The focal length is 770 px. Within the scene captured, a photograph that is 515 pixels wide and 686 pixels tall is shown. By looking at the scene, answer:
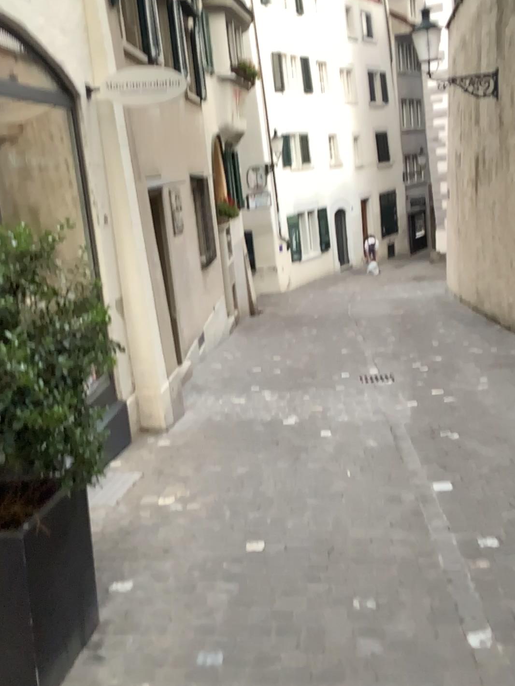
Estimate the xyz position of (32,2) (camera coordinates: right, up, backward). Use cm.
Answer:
(-139, 211, -462)

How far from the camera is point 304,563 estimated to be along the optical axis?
357 cm

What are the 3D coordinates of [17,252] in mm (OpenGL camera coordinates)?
(-796, 302, -2516)

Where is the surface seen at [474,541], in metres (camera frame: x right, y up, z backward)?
(1.02, -0.93, -3.72)

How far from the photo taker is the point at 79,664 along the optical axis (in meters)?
2.80

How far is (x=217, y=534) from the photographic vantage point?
396 centimetres

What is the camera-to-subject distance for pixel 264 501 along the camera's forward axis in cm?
441

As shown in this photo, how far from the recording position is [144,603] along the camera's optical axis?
325 centimetres

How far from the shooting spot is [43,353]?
253 centimetres

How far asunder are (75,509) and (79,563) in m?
0.21

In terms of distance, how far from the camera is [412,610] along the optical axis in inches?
122

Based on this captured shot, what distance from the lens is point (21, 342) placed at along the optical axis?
2.45 meters

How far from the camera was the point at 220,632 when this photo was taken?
2.99 m
